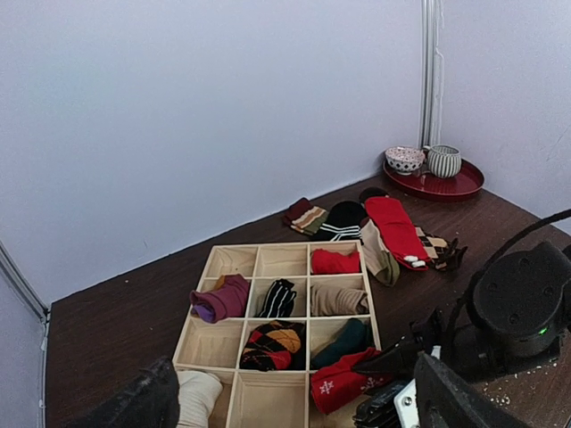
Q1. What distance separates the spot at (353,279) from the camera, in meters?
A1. 0.450 meters.

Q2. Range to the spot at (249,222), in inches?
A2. 27.9 inches.

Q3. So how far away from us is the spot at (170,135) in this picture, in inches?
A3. 20.9 inches.

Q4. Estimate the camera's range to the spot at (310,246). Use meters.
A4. 0.522 meters.

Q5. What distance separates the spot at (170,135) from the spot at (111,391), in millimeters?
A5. 465 millimeters.

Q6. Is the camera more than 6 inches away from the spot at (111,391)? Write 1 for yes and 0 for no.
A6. 1

